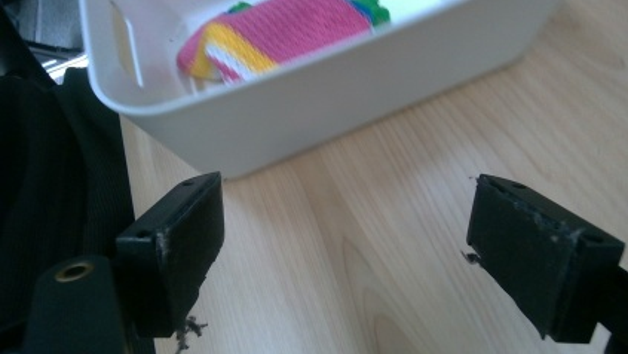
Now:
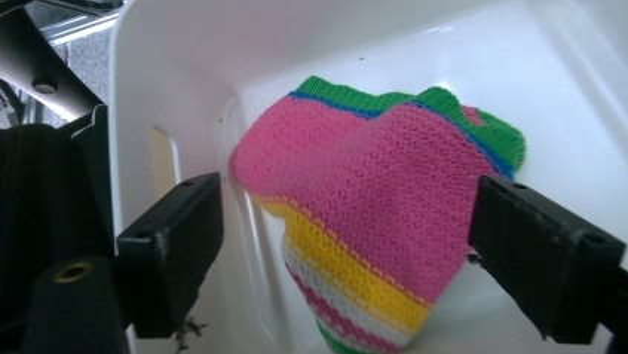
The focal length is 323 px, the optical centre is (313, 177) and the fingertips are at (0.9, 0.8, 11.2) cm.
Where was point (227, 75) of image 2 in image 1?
[176, 6]
